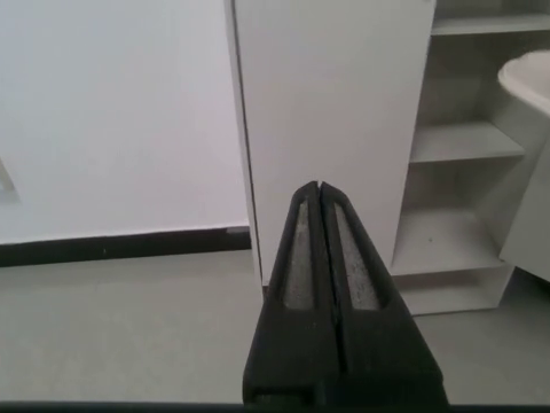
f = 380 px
Can you tell how far the point at (191, 227) is from the camera (inches)? No need to be exact. 40 inches.
Find the distance between the point at (441, 328) and the camera. (in inches) No need to be exact. 34 inches.
what is distance of the point at (367, 29) to the camera
(in inches) No need to be exact. 20 inches.
